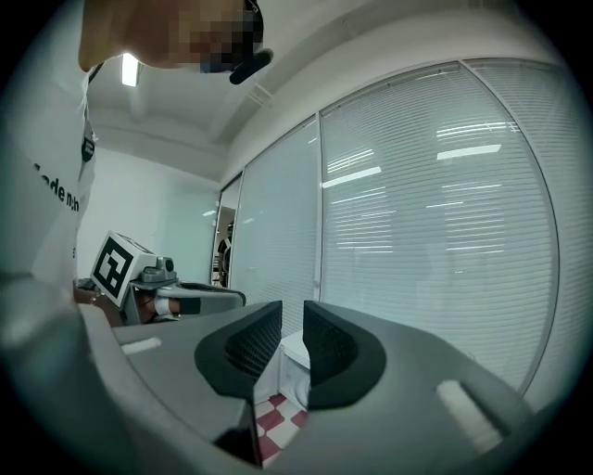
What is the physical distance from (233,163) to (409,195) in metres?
2.54

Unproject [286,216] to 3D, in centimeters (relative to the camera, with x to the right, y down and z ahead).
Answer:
(-8.0, -14.5, 107.0)

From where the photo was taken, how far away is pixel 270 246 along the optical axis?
3.785 feet

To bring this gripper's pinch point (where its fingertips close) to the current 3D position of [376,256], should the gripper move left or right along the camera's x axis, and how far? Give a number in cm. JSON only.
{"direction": "right", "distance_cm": 38.4}

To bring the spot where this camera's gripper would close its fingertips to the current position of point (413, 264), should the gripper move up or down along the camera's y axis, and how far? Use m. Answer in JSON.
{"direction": "down", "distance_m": 0.072}

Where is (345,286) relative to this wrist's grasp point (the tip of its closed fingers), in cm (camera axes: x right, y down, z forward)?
(26.0, 21.5, 58.7)

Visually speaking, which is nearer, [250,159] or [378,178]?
[378,178]

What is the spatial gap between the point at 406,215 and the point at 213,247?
2.71 metres

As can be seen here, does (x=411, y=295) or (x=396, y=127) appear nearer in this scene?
(x=411, y=295)

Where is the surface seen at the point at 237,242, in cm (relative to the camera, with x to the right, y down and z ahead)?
(-70.1, 8.5, 157.5)

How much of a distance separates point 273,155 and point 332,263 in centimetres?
122.2

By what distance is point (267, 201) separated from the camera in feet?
4.19

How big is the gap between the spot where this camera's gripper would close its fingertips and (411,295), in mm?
642

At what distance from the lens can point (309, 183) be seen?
3.174 feet

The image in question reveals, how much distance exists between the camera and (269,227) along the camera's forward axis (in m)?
1.20

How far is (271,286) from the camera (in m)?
1.07

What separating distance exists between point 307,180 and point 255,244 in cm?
75.8

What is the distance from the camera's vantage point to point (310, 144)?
3.309 ft

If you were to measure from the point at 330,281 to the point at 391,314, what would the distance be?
353 mm

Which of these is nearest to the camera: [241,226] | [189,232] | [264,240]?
[264,240]

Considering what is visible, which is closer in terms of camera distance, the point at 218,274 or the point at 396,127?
the point at 396,127

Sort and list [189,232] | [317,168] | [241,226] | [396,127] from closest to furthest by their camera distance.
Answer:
1. [396,127]
2. [317,168]
3. [241,226]
4. [189,232]

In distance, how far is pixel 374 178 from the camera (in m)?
0.66

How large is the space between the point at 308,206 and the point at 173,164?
104.76 inches

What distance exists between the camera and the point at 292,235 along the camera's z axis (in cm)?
100.5

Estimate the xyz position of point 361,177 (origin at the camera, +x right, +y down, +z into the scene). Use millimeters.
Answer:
(361, -322, 709)

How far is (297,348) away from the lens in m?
0.44
